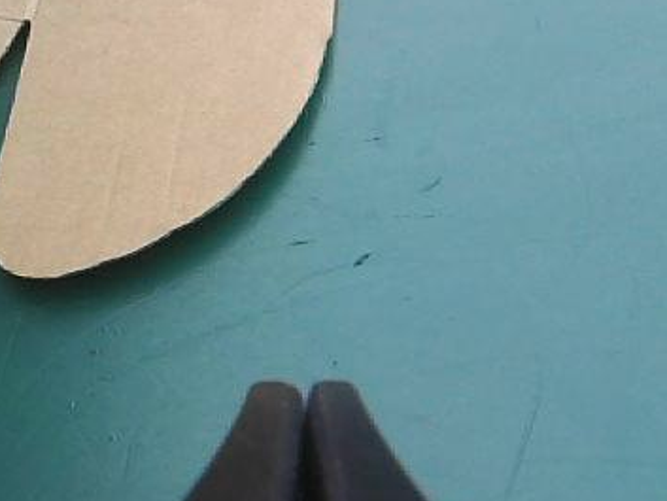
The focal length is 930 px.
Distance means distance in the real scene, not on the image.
Q: distance between the point at [467, 360] and the point at [27, 335]? Answer in a sentence. From the point at [467, 360] to the point at [27, 335] it is 11.5 cm.
Work out which of the point at [27, 335] and the point at [331, 498] is closer to the camera. Answer in a sentence. Between the point at [27, 335] and the point at [331, 498], the lens is nearest to the point at [331, 498].
Determine whether the point at [511, 174] is located at a distance greater than 35 cm from the camera. (yes/no) no
What distance separates the point at [53, 435] from the point at [150, 350]? Answer in a sentence. The direct distance between the point at [53, 435] and the point at [150, 350] works out to 3.1 cm.
So how far away from us is the point at [582, 146] in this picture? Answer in a sentence. From the viewpoint of this photo, the point at [582, 146] is 26.9 cm away.
Measure the straight-line distance from the point at [331, 498] to the point at [582, 146]. Reply in plain English. Straight-line distance, the point at [331, 498] to the point at [582, 146]: 19.9 cm.
